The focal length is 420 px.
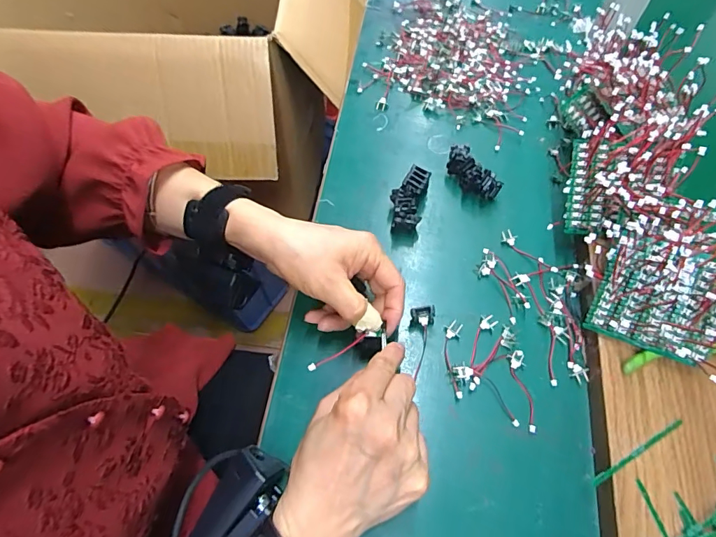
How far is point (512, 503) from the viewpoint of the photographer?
0.295 meters

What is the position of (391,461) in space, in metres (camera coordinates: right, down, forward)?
(0.021, 0.113, 0.245)

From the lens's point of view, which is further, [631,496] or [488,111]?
[488,111]

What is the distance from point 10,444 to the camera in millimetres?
207

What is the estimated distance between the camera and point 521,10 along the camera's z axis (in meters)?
0.574

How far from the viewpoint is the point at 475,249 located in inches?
15.65

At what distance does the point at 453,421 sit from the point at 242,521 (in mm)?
163

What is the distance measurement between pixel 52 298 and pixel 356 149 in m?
0.312

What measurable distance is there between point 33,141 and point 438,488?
0.365 meters

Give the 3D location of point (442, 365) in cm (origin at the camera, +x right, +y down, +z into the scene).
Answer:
(7.3, 8.2, 35.0)

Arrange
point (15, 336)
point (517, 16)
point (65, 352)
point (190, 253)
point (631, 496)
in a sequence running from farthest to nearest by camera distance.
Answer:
point (190, 253)
point (517, 16)
point (631, 496)
point (65, 352)
point (15, 336)

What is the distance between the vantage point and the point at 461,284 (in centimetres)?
38.2

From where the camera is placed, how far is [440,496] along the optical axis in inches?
11.93

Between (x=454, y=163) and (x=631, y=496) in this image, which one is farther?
(x=454, y=163)

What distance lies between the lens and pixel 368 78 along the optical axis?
1.688 feet

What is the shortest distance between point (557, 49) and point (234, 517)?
0.616 meters

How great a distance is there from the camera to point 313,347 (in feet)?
1.179

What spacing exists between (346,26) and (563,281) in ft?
1.852

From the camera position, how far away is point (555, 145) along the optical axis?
45.6 cm

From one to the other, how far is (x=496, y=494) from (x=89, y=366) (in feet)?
0.914

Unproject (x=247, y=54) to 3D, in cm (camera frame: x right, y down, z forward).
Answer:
(-13.4, -26.5, 53.6)

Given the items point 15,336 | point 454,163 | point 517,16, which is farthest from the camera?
point 517,16
